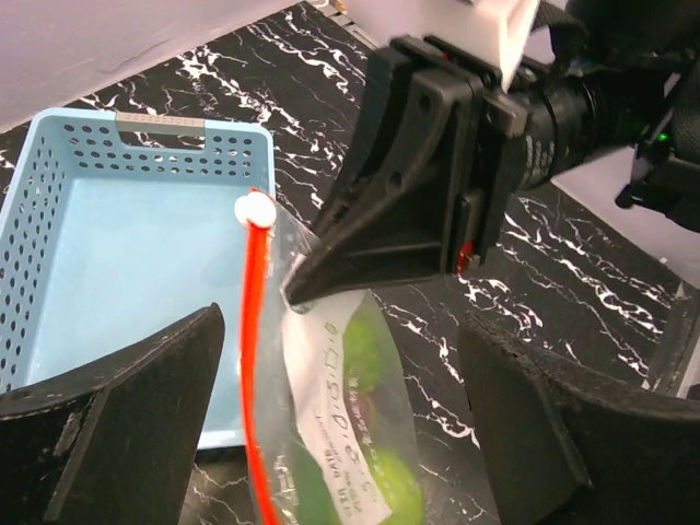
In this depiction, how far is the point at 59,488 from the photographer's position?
0.065 m

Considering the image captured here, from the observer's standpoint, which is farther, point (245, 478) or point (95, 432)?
point (245, 478)

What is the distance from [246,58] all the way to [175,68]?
0.098 metres

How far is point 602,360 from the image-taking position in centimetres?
48.3

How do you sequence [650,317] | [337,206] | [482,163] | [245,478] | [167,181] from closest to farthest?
[482,163] < [337,206] < [245,478] < [167,181] < [650,317]

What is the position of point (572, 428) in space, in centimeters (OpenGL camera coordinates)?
(4.1, -2.9, -7.5)

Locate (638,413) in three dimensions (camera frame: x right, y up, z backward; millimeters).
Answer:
(43, -21, -61)

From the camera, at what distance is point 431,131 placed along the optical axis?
0.525ft

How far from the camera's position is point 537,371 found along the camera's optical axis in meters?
0.090

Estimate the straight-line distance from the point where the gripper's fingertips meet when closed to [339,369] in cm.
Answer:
7.8

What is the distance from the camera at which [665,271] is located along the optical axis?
57.7cm

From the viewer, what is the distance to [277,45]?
623 millimetres

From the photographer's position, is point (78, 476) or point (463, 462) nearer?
point (78, 476)

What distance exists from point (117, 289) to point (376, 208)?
1.026 feet

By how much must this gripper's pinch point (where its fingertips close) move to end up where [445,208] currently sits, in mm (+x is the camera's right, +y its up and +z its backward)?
(47, 44, -39)

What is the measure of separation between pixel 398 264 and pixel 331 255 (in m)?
0.036

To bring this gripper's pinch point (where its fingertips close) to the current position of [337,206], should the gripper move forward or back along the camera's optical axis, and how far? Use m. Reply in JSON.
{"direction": "forward", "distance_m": 0.053}

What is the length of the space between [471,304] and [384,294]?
4.05 inches

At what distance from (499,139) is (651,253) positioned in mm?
568

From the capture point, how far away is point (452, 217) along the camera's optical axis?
0.192 meters

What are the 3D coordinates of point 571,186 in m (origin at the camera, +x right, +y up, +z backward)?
(0.331, 0.114, -0.615)

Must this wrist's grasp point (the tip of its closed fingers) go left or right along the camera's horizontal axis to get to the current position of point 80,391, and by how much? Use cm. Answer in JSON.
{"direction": "left", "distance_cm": 4.6}

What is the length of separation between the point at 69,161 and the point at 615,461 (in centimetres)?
48.9

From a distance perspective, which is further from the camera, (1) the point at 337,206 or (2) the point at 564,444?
(1) the point at 337,206

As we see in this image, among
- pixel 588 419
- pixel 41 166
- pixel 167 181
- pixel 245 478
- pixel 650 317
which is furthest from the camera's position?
pixel 650 317

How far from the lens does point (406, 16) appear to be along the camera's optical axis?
684 mm

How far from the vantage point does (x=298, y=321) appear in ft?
0.679
